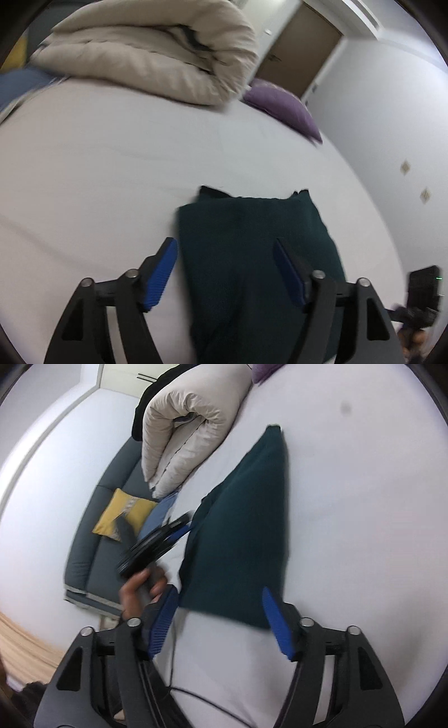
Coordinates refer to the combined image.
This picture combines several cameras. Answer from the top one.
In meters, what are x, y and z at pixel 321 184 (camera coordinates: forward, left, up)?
(0.464, -0.300, 0.025)

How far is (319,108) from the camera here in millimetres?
2237

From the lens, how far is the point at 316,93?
2350 mm

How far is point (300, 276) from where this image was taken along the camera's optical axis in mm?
75

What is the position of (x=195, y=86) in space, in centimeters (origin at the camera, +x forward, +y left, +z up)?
(39.0, 7.4, 28.1)

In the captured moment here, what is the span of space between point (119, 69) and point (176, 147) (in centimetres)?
33.6

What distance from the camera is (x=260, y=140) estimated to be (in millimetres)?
465

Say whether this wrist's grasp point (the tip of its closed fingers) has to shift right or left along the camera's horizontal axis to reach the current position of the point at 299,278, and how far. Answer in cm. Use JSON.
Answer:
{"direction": "right", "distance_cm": 3.9}

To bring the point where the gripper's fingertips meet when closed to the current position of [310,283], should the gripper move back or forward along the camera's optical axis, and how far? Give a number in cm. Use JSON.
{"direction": "back", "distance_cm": 6.1}

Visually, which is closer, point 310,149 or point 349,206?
point 349,206

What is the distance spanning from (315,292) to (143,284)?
0.271ft

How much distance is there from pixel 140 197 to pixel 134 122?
18.5 centimetres

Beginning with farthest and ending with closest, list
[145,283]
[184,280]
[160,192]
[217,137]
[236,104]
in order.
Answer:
[236,104], [217,137], [160,192], [184,280], [145,283]

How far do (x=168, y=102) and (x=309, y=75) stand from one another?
307.6cm

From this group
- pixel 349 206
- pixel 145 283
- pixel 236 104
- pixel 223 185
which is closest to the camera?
pixel 145 283

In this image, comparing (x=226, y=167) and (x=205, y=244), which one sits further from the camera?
(x=226, y=167)

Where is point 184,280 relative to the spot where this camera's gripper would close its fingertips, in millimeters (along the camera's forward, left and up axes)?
(32, 40, -58)

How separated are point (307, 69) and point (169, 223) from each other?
3309mm

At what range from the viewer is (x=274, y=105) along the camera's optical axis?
26.39 inches

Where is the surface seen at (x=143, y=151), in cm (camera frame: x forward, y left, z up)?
(24.9, 12.8, 6.5)

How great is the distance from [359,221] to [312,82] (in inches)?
118.72

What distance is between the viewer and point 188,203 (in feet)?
0.75

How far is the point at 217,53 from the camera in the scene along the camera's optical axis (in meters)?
0.36

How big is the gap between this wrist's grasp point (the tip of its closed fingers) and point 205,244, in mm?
57

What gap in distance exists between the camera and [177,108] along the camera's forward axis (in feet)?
1.29

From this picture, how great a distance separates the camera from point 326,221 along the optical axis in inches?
13.76
